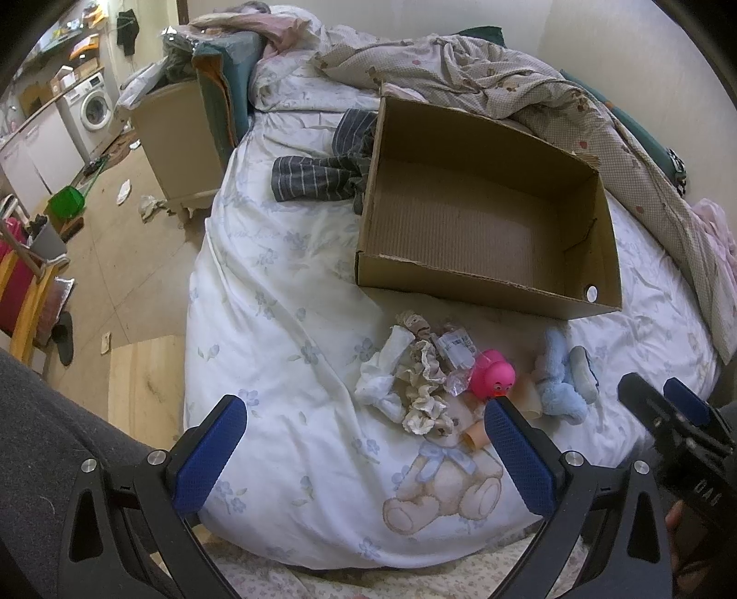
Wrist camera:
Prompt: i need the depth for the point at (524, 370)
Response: Looks like 10.3 in.

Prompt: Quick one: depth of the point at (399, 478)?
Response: The depth is 7.8 in.

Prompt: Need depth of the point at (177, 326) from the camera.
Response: It's about 29.7 in away.

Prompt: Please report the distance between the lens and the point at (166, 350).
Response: The depth is 22.0 in.

